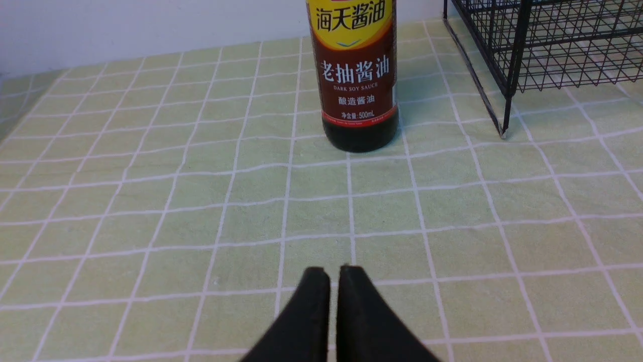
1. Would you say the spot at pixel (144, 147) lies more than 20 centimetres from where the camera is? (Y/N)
Y
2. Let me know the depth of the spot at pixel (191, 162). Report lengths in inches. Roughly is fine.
Somewhere near 15 inches.
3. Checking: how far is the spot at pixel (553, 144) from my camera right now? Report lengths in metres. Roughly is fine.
Around 0.35 metres.
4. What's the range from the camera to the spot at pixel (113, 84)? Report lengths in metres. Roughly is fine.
The depth is 0.50 metres.
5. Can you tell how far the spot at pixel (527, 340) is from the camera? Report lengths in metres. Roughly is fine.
Maybe 0.24 metres.
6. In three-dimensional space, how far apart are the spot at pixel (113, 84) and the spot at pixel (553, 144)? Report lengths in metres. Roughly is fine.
Roughly 0.44 metres.
